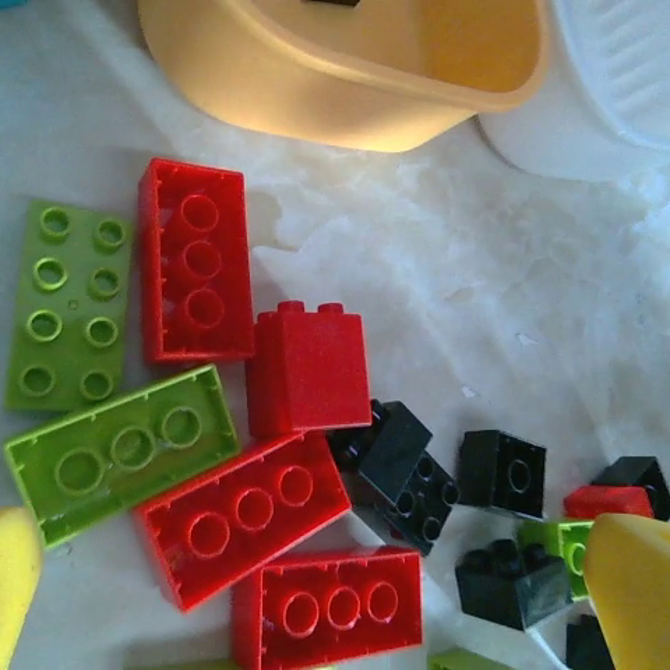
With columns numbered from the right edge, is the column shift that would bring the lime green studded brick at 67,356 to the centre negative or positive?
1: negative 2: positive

1

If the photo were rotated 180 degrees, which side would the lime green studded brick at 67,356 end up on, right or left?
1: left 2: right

2

